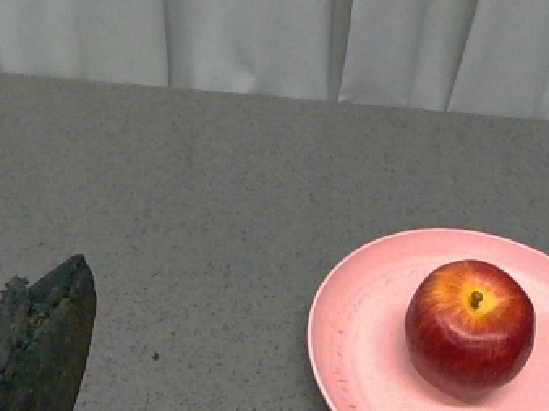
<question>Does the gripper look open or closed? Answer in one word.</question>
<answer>Open</answer>
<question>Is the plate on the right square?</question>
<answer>No, it's round.</answer>
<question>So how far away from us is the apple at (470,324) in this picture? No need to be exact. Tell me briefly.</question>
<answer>38 centimeters.</answer>
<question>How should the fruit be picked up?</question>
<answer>Grip it gently around its sides so it doesn't roll or get knocked off.</answer>
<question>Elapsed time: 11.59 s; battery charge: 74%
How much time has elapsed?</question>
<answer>The elapsed time is 11.59 s.</answer>
